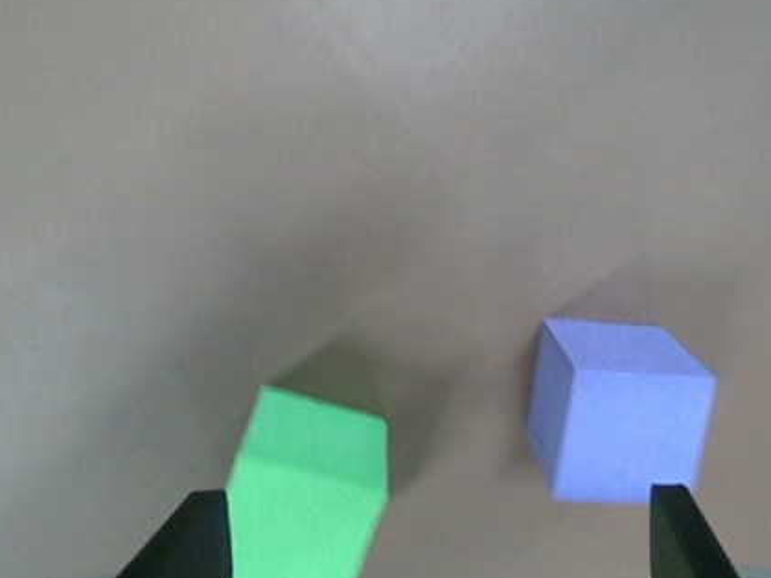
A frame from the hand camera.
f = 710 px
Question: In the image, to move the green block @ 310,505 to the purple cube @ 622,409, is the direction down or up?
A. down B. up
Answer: B

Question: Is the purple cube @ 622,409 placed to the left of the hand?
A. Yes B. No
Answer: B

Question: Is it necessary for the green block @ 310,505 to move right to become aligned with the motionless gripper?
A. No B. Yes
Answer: B

